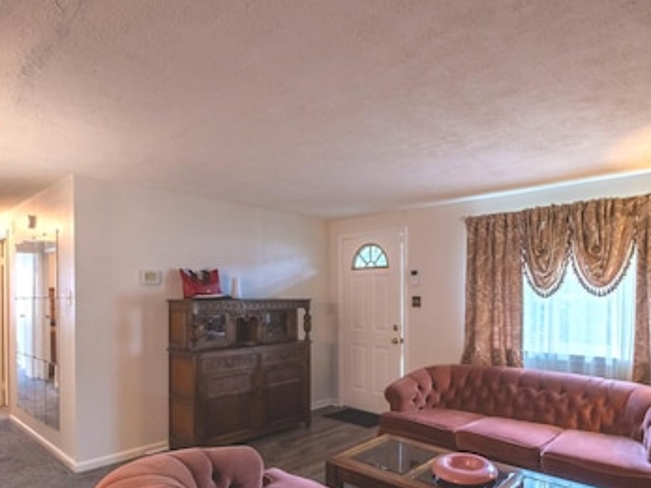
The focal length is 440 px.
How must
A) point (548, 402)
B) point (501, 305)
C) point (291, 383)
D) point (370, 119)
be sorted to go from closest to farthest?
1. point (370, 119)
2. point (548, 402)
3. point (501, 305)
4. point (291, 383)

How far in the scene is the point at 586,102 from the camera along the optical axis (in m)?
2.07

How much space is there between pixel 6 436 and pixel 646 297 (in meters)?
5.92

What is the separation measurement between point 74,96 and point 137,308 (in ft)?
7.29

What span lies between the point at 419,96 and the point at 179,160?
74.9 inches

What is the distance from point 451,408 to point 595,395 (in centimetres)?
119

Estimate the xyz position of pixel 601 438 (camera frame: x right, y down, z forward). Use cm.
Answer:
(190, 133, 263)

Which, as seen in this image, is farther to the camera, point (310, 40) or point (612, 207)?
point (612, 207)

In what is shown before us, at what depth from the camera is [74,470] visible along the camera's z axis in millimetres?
3664

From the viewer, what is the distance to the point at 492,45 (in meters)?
1.67

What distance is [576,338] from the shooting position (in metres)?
3.36

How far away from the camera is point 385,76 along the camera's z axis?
1.96 metres

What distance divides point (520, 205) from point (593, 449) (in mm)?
2177

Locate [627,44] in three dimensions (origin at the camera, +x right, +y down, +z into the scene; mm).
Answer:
(1130, -730, 1575)

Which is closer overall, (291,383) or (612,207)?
(612,207)

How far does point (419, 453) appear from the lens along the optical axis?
265cm

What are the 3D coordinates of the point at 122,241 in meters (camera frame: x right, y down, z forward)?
(-1.65, 0.02, 4.13)

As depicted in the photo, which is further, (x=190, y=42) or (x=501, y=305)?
(x=501, y=305)

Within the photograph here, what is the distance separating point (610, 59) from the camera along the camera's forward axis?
66.3 inches

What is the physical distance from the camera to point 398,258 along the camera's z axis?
4840mm

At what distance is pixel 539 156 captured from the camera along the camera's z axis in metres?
2.92

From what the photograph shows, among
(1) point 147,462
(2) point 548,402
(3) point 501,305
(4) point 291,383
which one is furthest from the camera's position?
(4) point 291,383

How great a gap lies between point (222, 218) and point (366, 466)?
3.00m
